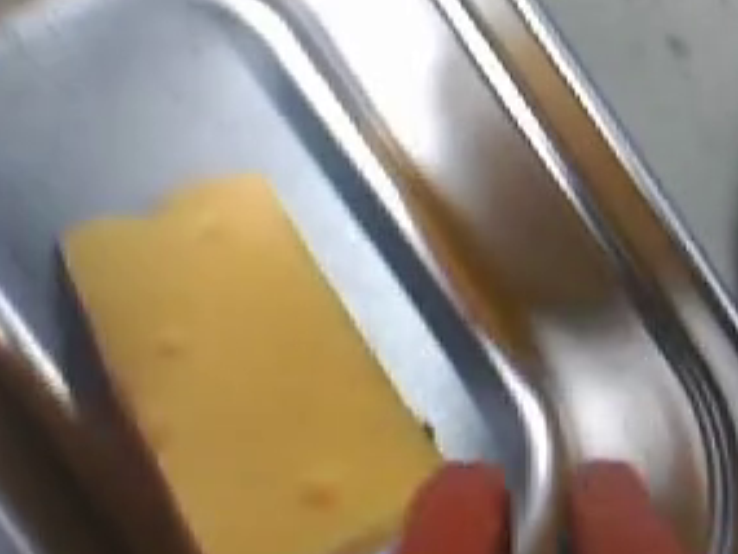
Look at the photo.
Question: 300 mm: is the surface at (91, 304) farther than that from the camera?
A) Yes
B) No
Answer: B

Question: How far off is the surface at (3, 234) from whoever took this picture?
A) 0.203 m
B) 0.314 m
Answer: A

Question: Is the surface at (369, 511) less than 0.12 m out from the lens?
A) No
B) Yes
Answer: A

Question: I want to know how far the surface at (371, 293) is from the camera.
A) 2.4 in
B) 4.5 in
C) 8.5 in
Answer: C

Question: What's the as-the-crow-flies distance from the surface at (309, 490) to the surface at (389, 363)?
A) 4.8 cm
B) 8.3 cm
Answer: A

